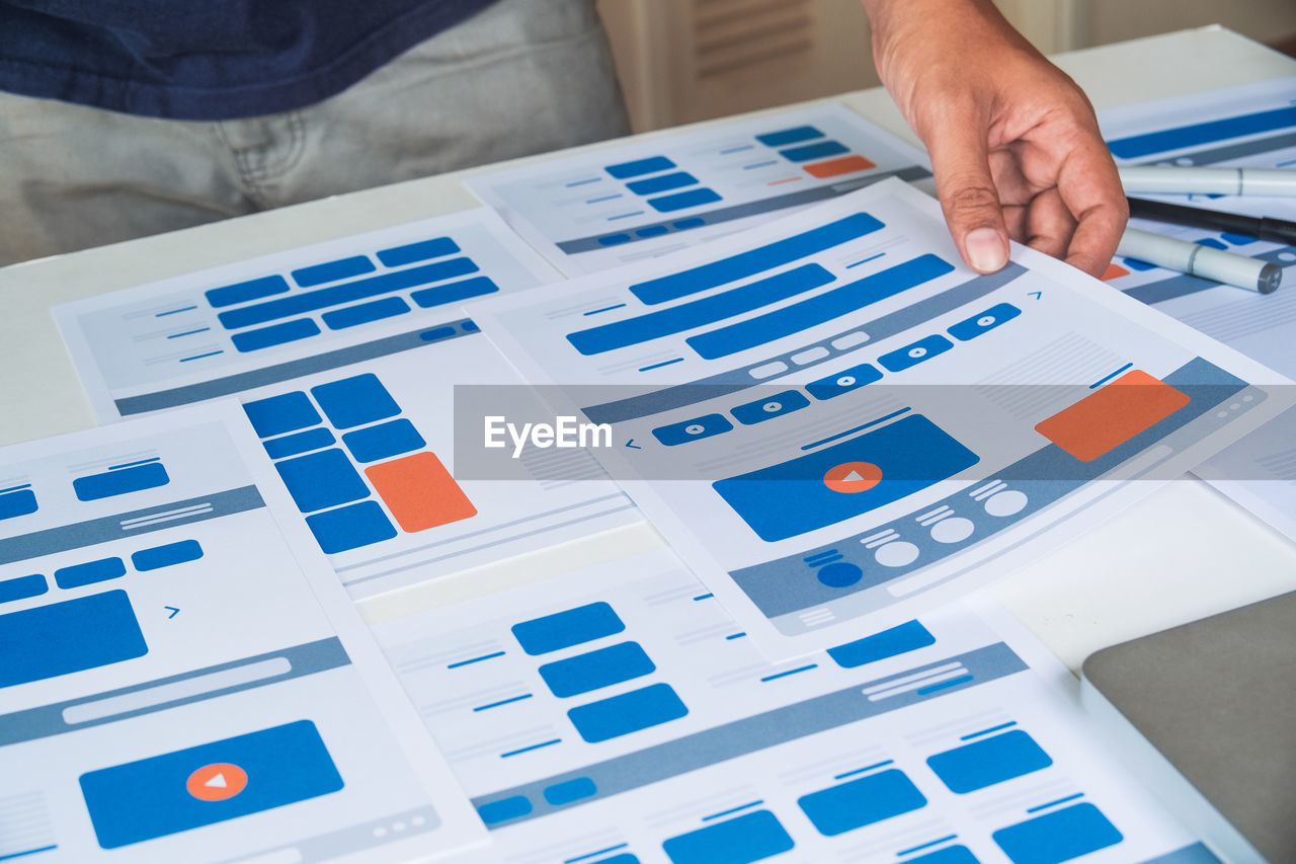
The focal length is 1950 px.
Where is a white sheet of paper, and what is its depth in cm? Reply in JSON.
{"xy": [752, 733], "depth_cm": 63.9}
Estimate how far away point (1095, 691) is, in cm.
63.6
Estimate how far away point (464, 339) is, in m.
0.854
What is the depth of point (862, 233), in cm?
90.0
